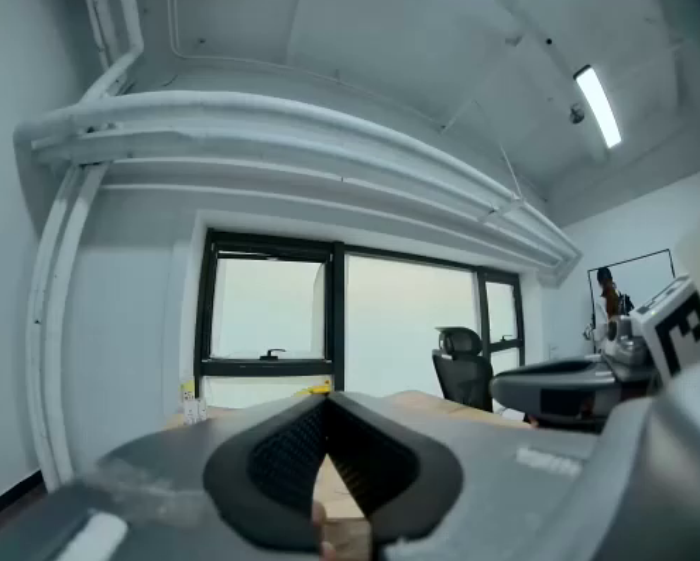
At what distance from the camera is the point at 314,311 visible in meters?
1.481

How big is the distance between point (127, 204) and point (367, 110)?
160.1 cm

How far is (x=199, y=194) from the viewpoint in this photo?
39.21 inches

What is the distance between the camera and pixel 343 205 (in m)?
1.340

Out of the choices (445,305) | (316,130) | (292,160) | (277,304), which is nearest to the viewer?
(316,130)

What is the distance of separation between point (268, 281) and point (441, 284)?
153.3cm

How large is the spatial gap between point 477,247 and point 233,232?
6.654ft

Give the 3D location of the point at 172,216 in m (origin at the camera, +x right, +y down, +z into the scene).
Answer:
(-0.970, -0.364, 0.914)

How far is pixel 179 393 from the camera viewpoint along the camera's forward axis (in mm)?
752

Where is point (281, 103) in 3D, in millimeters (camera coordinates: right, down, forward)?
(-254, -724, 690)

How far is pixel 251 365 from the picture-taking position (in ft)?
3.914

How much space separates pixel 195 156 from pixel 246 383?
133.7 cm

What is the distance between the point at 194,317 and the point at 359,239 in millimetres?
1202

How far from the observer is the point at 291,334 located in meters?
1.392

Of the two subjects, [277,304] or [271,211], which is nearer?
[271,211]

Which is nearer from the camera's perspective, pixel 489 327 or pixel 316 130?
pixel 316 130

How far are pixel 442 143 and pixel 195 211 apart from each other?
6.306ft

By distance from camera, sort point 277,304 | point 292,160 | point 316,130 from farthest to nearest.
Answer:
point 277,304
point 292,160
point 316,130

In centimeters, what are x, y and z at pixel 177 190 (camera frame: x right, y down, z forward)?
(-99.3, -54.4, 94.6)

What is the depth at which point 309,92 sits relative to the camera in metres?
0.992

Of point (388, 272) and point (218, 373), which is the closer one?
point (218, 373)

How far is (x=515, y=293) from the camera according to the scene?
246.5 cm

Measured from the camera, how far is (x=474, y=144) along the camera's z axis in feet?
5.958
